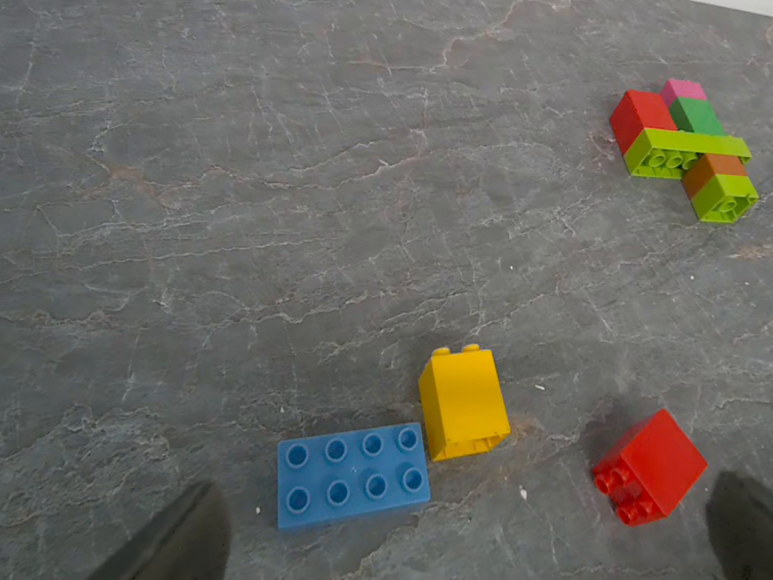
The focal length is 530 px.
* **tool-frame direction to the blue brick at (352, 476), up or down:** down
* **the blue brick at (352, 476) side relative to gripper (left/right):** left
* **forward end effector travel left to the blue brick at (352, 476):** 3.6 inches
